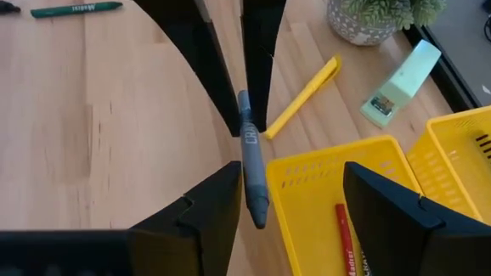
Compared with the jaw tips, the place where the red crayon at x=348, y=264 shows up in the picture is lower.
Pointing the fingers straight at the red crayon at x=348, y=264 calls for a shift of 5.3 cm right and 12.9 cm down.
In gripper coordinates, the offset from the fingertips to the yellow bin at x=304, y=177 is 1.8 cm right, 7.0 cm down and 11.2 cm forward.
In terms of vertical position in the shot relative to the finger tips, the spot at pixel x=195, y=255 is further down.
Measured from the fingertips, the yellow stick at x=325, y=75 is 21.8 cm away.
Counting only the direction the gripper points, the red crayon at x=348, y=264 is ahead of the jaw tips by 7.4 cm.
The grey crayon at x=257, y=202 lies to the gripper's left.
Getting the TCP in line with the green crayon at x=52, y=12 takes 24.5 cm left and 6.6 cm up.
